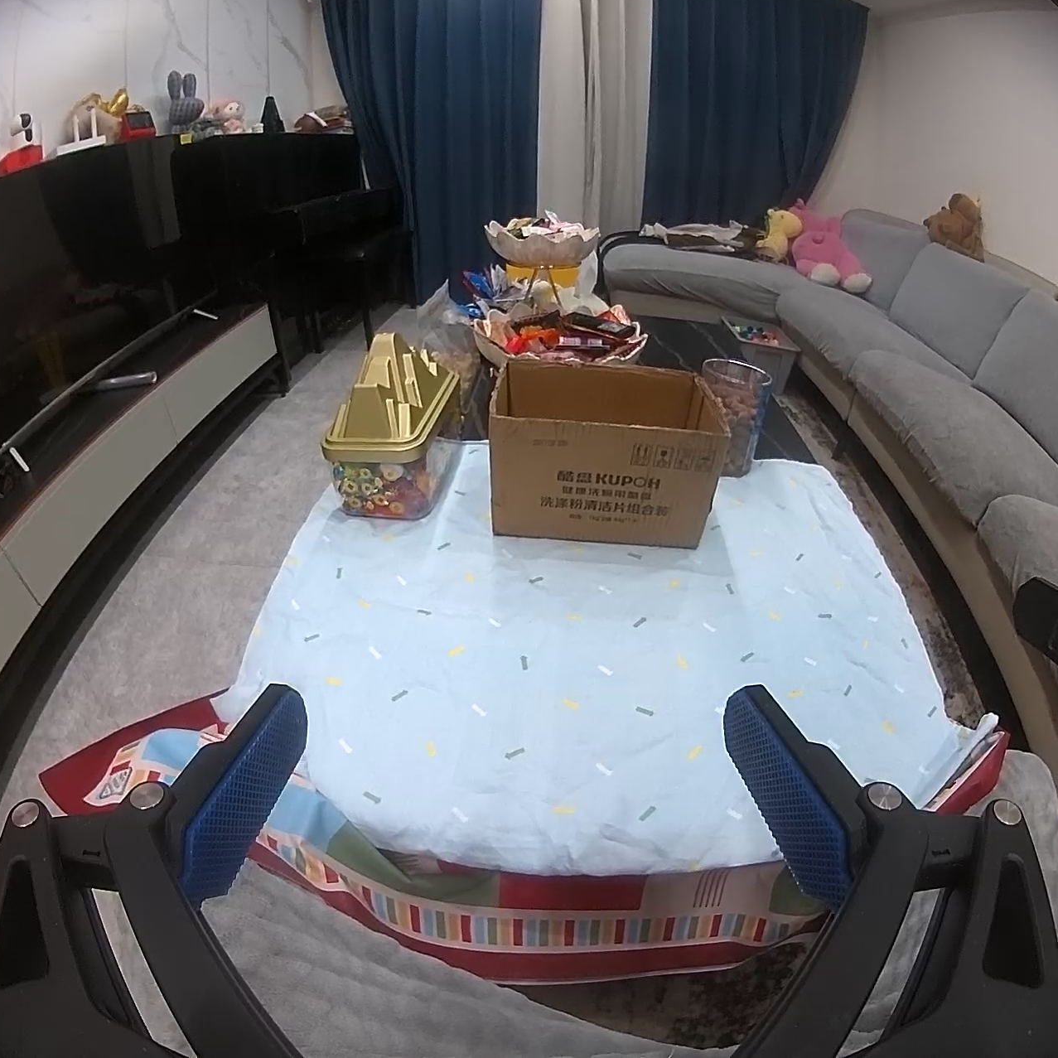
Not the length, the width: how wide is the open cardboard box? Round it.
Answer: about 23 cm
Which one is farther, camera-wise: the gold lid or the striped red cloth at pixel column 522, row 910?
Answer: the gold lid
Checking: how far is the open cardboard box from my camera right now? Round it.
Answer: about 48 cm
From the camera, how far is the light blue cloth at pixel column 572, row 669? Round it.
Answer: about 43 cm
